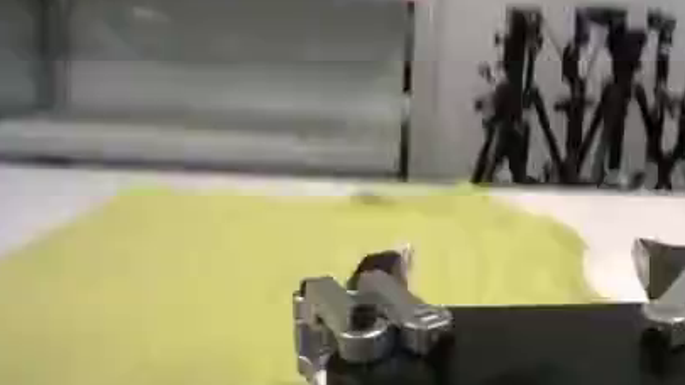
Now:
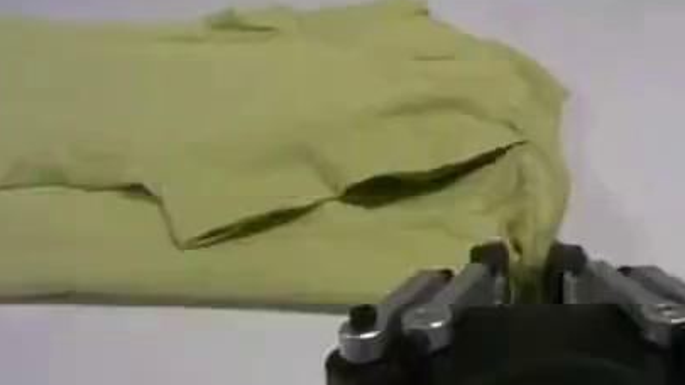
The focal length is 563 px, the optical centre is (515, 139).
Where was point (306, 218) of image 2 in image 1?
hidden
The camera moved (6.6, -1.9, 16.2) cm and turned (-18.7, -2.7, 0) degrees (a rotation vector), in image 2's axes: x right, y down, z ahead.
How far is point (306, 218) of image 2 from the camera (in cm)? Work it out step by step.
Match in image 1: hidden, so can't triangulate
Estimated depth ≈ 24.8 cm
